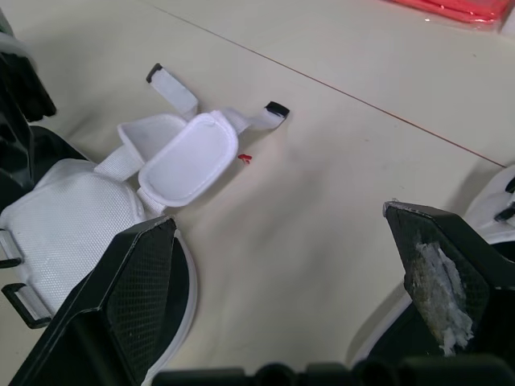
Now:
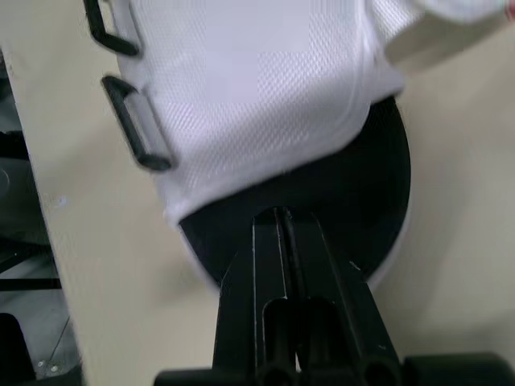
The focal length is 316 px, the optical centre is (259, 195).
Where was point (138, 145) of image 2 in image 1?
[28, 310]
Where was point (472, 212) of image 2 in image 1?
[238, 279]
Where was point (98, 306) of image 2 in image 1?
out of view
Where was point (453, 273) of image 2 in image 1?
[233, 317]
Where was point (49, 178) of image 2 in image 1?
out of view
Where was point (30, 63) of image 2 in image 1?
out of view
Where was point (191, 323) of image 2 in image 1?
out of view
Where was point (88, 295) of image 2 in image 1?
out of view
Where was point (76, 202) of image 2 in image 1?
out of view
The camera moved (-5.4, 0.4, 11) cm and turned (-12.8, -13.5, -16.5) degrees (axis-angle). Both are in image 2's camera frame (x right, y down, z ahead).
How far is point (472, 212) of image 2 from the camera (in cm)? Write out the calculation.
Match in image 1: (238, 279)
Lens distortion: small
With the camera's turn undone = (238, 279) rotated by (12.8, 13.5, 16.5) degrees = (299, 209)
Parallax in x = 299 - 472 = -173 px
Pixels from centre = 299 - 259 = 40 px
Depth = (focal length × move right - pixels from centre × move ahead) / parallax = (316 × (-5.4) - 40 × 11) / (-173) = (-1706.4 - 440) / (-173) = -2146.4 / (-173) = 12.4 cm
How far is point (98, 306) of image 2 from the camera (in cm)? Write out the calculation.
Match in image 1: out of view, so can't triangulate
Depth ≈ 12.9 cm
